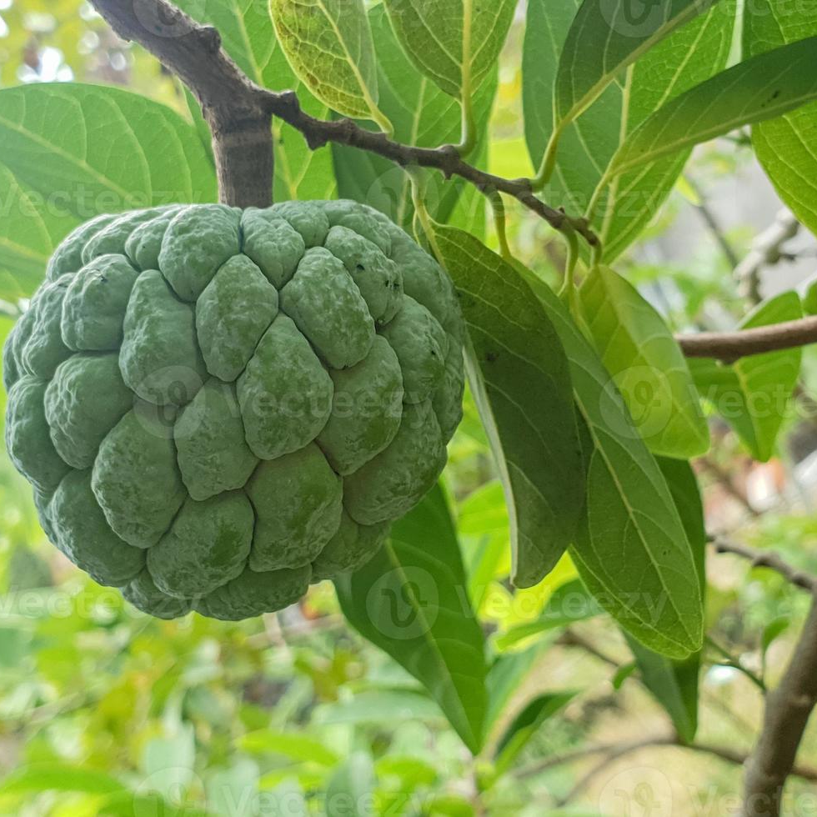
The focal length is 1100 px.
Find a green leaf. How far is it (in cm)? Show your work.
Location: (629, 513)
Edges: (538, 280), (673, 654)
Apparent size = sqrt((673 - 538)^2 + (654 - 280)^2) = 398 px
Real size: about 8.4 cm
Distance from the camera = focal length * real size / apparent size = 1100 * 8.4 / 398 = 23.2 cm
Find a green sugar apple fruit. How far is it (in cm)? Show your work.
Location: (231, 398)
Edges: (22, 472), (458, 315)
Apparent size = sqrt((458 - 22)^2 + (472 - 315)^2) = 463 px
Real size: about 8.0 cm
Distance from the camera = focal length * real size / apparent size = 1100 * 8.0 / 463 = 19.0 cm
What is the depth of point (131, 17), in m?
0.18
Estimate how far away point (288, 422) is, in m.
0.18
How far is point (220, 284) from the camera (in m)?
0.18
